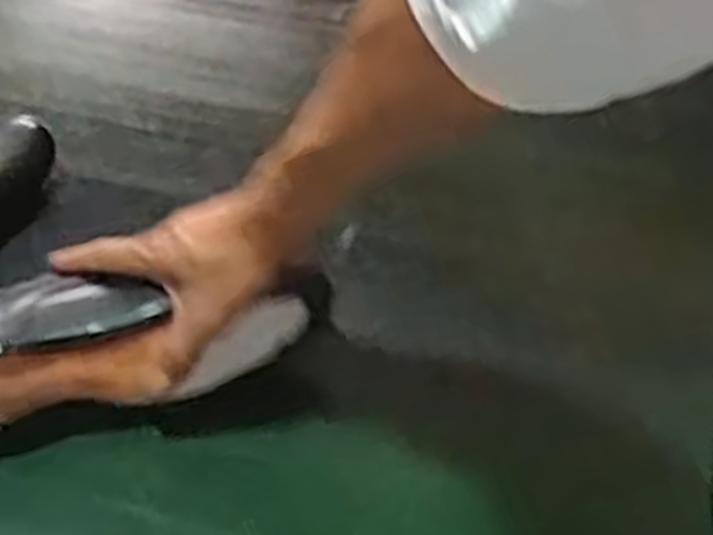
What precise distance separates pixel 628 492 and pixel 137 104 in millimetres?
486

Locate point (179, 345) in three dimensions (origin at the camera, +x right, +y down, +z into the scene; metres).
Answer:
(-0.107, 0.047, 0.665)

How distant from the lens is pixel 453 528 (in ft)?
2.29

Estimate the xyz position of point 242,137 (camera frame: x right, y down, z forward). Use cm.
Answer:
(-9.3, -10.6, 89.6)

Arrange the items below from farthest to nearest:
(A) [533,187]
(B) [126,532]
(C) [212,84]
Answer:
(C) [212,84] > (A) [533,187] > (B) [126,532]

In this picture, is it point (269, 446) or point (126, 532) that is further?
point (269, 446)

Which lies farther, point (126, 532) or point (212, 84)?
point (212, 84)

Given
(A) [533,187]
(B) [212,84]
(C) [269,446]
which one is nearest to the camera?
(C) [269,446]

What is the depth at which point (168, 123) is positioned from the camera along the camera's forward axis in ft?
2.97

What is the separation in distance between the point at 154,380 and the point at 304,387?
11.7 centimetres

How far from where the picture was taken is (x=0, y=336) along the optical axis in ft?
2.20

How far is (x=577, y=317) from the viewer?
803mm

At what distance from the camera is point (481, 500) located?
718mm

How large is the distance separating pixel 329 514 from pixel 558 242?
0.27 meters

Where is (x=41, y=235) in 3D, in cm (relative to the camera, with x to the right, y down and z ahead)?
(-23.7, -2.4, 81.6)

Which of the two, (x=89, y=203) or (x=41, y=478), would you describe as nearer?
(x=41, y=478)

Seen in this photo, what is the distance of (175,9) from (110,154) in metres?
0.21

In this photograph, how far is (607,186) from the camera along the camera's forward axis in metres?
0.83

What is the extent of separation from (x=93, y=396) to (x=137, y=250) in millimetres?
95

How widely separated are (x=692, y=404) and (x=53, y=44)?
593 mm

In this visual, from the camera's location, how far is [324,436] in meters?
0.74

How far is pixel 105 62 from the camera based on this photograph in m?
0.95

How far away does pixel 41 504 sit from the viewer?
0.67 meters
